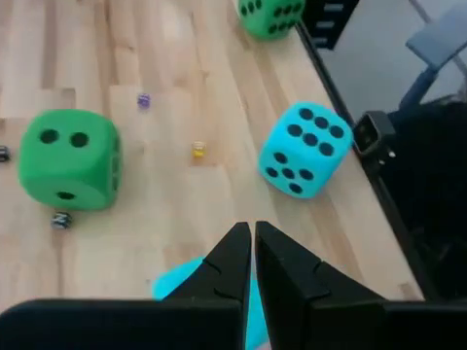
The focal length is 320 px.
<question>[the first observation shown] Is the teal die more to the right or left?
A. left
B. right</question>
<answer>B. right</answer>
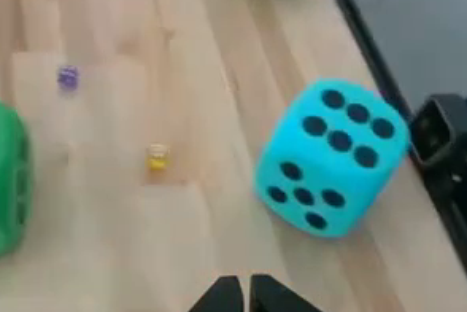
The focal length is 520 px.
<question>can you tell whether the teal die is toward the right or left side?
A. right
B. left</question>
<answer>A. right</answer>
